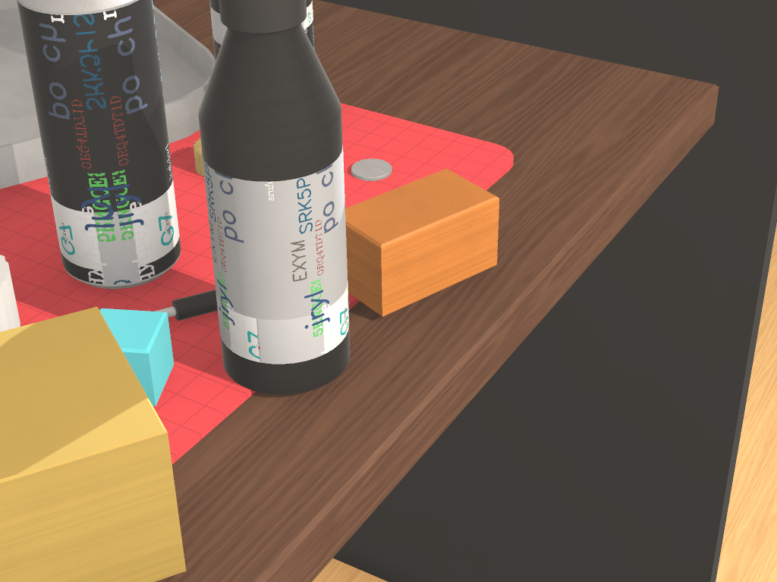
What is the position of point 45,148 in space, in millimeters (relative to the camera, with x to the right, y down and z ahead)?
(-144, -60, 559)

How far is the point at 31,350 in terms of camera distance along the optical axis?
0.446 m

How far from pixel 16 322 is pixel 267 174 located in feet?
0.501

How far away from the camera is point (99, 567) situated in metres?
0.425

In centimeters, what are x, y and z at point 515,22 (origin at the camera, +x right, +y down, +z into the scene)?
(9.3, -19.7, 97.7)

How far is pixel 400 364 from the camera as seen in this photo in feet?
1.784

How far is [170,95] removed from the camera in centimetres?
74.9

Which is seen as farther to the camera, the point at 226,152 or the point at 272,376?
the point at 272,376

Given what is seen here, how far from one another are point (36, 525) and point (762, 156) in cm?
65.8

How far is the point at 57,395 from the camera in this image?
1.393 ft

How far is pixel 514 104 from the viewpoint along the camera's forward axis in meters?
0.747

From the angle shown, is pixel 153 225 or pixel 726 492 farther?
pixel 726 492

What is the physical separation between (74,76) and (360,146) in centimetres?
20.4

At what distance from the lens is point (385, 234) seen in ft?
1.817

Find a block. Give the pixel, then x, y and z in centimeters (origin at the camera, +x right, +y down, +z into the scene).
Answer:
(419, 240), at (1.3, -2.1, 56.0)

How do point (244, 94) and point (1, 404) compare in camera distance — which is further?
point (244, 94)

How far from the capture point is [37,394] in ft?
1.396

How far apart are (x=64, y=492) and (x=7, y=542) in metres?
0.023
